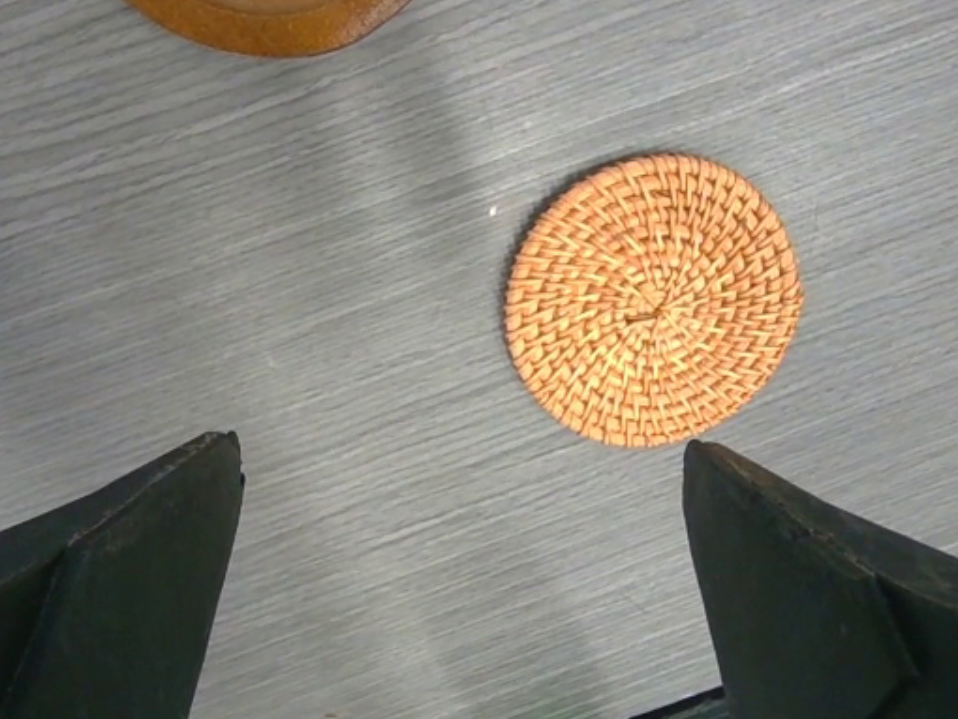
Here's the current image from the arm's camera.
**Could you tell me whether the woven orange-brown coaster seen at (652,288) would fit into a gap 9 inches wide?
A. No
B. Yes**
B

